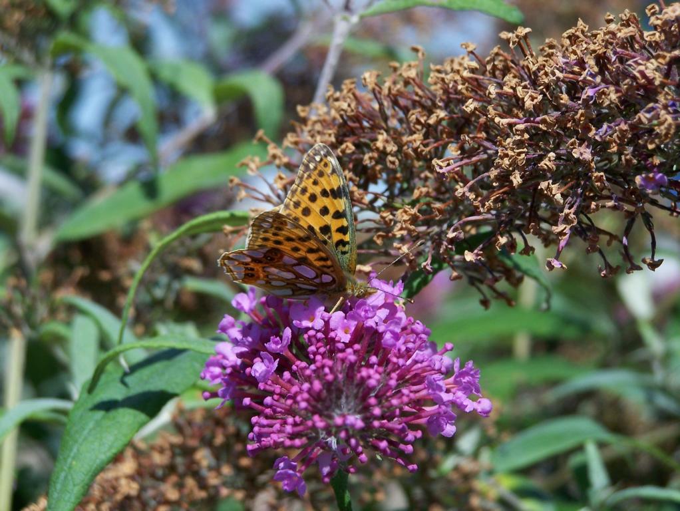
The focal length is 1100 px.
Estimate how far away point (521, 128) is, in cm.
17.3
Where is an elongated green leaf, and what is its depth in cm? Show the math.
Pixel: (155, 198)
Edge pixels: (55, 235), (261, 147)
Apparent span = sqrt((261 - 55)^2 + (235 - 147)^2) = 224 px
Actual span: about 5.8 cm
Depth = focal length * actual span / apparent span = 1100 * 5.8 / 224 = 28.5 cm
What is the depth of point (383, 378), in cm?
17.0
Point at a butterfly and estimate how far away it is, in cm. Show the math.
Pixel: (303, 237)
Edge pixels: (275, 295), (339, 164)
Apparent span = sqrt((339 - 275)^2 + (295 - 164)^2) = 146 px
Actual span: about 2.4 cm
Depth = focal length * actual span / apparent span = 1100 * 2.4 / 146 = 18.1 cm
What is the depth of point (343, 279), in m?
0.19
